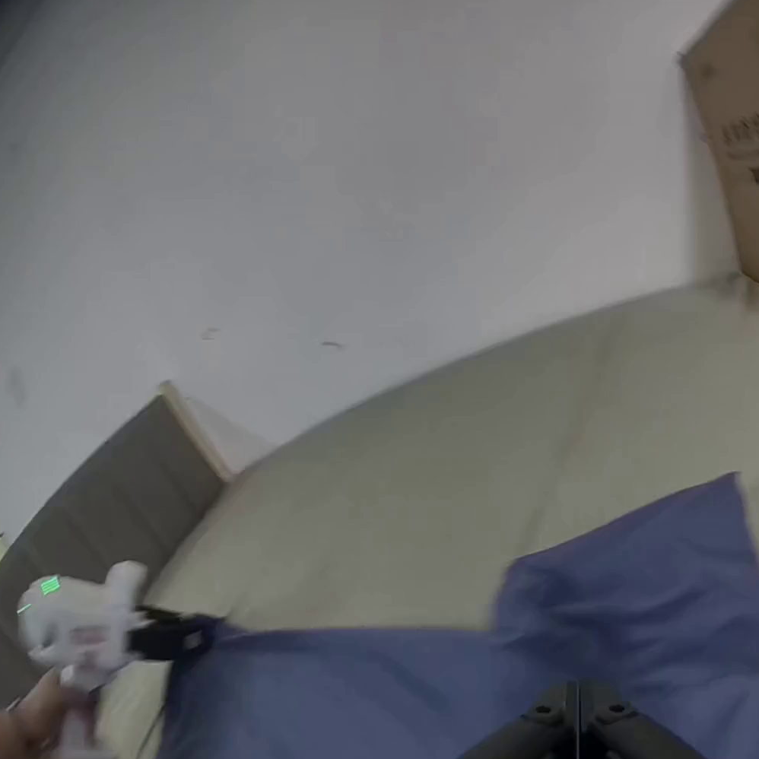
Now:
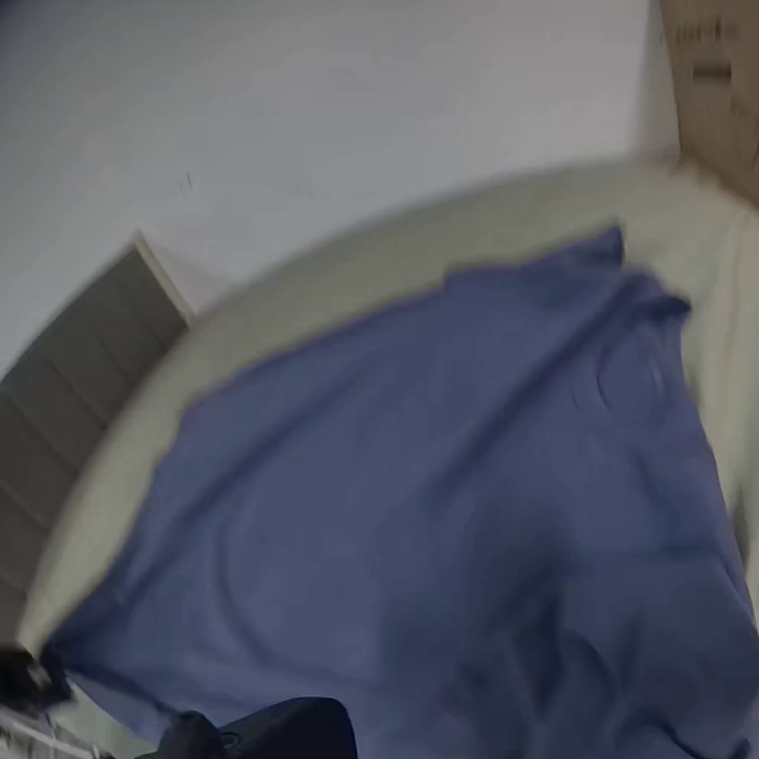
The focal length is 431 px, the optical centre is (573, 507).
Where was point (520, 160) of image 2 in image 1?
[567, 303]
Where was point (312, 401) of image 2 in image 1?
[343, 703]
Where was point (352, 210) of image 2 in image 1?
[387, 368]
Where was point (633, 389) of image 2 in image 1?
out of view
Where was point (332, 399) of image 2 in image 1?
[369, 713]
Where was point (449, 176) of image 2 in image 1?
[490, 327]
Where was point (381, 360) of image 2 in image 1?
[427, 658]
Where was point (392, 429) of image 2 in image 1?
out of view
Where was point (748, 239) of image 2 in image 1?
out of view
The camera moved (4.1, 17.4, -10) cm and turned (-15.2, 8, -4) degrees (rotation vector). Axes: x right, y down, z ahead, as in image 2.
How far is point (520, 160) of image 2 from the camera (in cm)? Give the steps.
Same point in image 1: (567, 303)
Lens distortion: too large to triangulate
Estimated depth ≈ 80.1 cm
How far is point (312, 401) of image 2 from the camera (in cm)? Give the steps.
Same point in image 1: (343, 703)
Lens distortion: too large to triangulate
Estimated depth ≈ 38.9 cm
